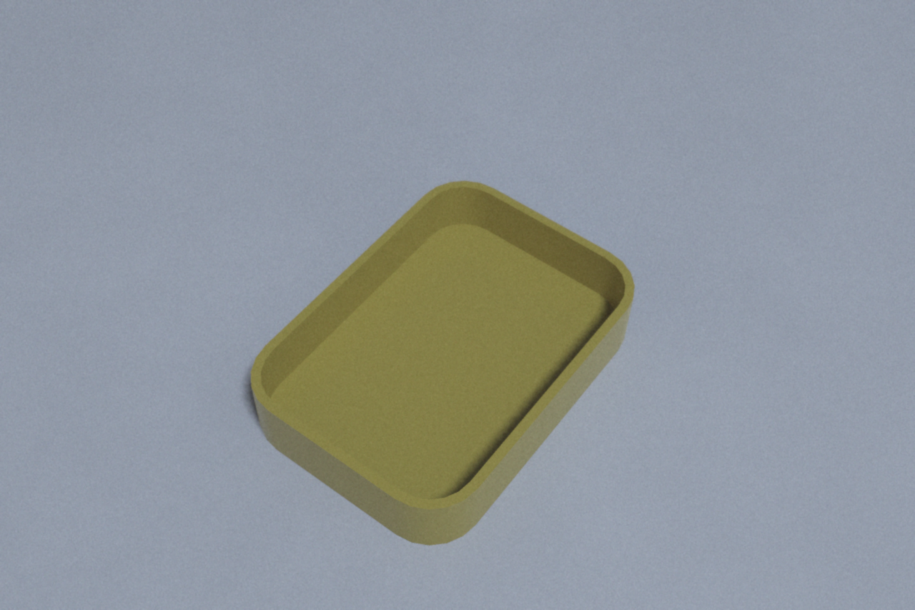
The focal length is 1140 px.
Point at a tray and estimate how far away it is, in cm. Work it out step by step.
Location: (442, 358)
Edges: (329, 485), (547, 218)
Apparent size = √((547 - 329)² + (485 - 218)²) = 345 px
Actual size ≈ 9.2 cm
Distance = focal length × actual size / apparent size = 1140 × 9.2 / 345 = 30.4 cm
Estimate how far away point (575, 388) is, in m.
0.282
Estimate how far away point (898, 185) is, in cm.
33.9
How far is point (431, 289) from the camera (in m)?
0.308
